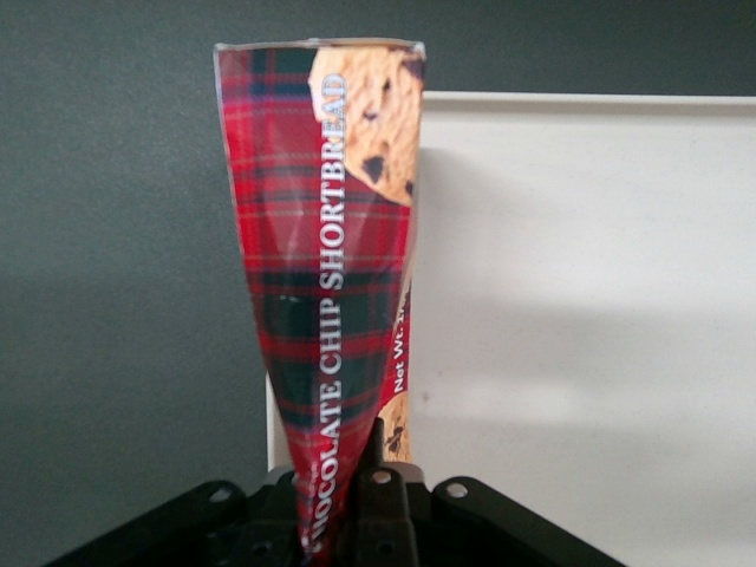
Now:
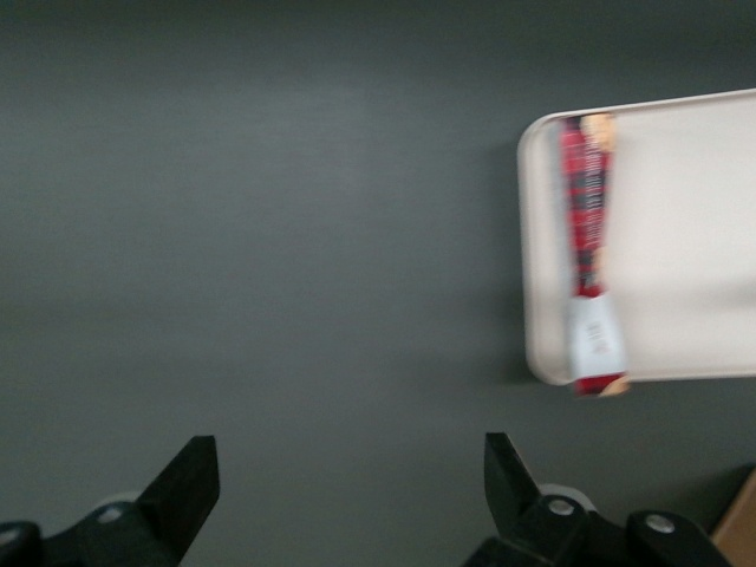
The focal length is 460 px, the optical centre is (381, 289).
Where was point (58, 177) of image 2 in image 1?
out of view
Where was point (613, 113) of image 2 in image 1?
[479, 112]
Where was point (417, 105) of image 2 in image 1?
[48, 33]
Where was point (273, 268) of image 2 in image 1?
out of view
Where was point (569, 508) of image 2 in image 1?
on the gripper
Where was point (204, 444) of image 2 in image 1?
on the gripper
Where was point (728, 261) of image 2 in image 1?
[688, 445]
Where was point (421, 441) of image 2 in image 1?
out of view
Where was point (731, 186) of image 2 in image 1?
[702, 293]
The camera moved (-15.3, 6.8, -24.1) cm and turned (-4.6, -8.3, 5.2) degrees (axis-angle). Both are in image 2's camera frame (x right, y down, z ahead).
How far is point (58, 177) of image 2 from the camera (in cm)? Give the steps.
Match in image 1: out of view, so can't triangulate
Depth by eye ≈ 49.5 cm
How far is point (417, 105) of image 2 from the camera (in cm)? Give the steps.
Match in image 1: (48, 33)
Lens distortion: small
With the camera's turn undone = (48, 33) rotated by (4.6, 8.3, -5.2) degrees = (107, 36)
Disparity in x = 107 − 417 = -310 px
Pixels from centre = 107 − 381 = -274 px
Depth = (focal length × move right − pixels from centre × move ahead) / disparity = (460 × (-15.3) − (-274) × (-24.1)) / (-310) = (-7038 − 6603.4) / (-310) = -13641.4 / (-310) = 44.0 cm
